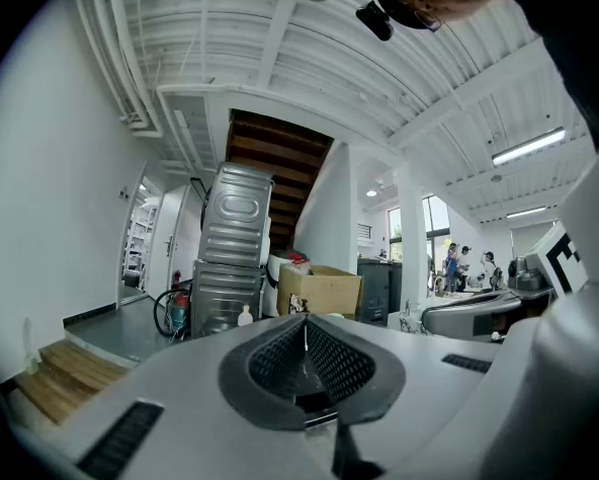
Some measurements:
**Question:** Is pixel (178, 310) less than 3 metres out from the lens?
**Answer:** Yes.

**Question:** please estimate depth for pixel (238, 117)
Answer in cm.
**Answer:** 143.0 centimetres.

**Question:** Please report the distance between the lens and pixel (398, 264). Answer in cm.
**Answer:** 179.5 centimetres.

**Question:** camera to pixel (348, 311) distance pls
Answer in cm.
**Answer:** 109.4 centimetres.

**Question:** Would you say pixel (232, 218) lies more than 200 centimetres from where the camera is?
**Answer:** No.

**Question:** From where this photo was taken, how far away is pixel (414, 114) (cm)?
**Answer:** 120.2 centimetres.

